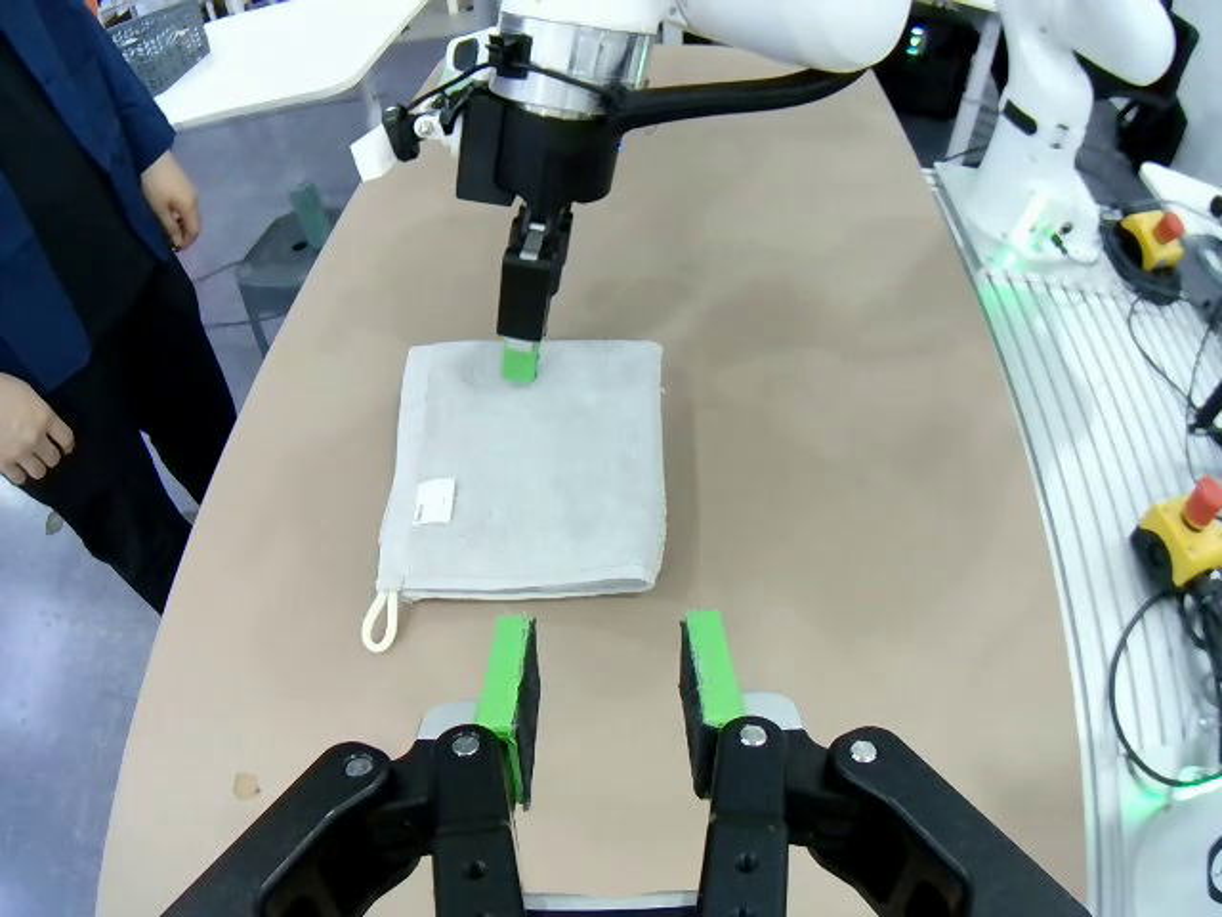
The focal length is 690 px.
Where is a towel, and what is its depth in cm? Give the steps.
Pixel: (527, 491)
Endpoints: (390, 496), (663, 496)
Size in the image = 663 − 390 = 273 px
Real size ≈ 17.9 cm
Depth = focal length × real size ÷ size in the image = 690 × 17.9 ÷ 273 = 45.2 cm
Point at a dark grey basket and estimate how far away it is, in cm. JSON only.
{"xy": [163, 42], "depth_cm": 91.8}
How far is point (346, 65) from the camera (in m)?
0.89
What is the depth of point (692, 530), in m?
0.42
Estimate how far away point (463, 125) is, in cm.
35.2
